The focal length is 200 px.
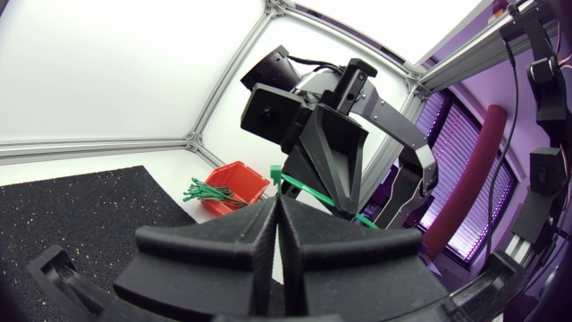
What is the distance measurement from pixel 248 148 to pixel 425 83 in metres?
0.77

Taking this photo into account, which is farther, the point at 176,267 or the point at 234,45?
the point at 234,45

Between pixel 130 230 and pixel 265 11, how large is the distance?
94.9 centimetres

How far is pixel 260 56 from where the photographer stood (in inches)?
32.53

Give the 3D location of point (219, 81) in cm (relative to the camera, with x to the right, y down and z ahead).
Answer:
(-25.8, -28.3, 84.3)

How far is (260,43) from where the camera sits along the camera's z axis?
0.82 m

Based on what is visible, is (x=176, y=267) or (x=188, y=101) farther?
(x=188, y=101)

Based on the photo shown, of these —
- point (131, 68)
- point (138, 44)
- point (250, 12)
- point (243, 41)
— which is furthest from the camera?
point (243, 41)

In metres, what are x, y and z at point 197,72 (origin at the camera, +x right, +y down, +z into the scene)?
(-0.307, -0.285, 0.705)

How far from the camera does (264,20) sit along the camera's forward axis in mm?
786

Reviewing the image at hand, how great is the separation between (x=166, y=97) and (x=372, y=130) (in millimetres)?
785

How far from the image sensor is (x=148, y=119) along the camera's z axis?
1.998 feet

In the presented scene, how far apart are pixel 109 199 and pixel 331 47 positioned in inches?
35.71

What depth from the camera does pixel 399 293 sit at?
24 mm

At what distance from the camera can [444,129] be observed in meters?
2.00

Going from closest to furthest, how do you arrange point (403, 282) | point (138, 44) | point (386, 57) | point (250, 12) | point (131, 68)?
point (403, 282), point (138, 44), point (131, 68), point (386, 57), point (250, 12)

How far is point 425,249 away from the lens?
4.519 ft

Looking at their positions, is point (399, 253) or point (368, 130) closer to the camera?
point (399, 253)

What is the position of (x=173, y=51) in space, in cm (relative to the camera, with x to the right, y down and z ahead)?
(-33.3, -30.3, 54.0)

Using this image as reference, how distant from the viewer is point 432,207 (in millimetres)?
2104

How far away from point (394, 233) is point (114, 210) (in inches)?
19.06

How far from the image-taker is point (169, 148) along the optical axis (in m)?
0.74

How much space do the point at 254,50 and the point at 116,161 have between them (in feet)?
2.32
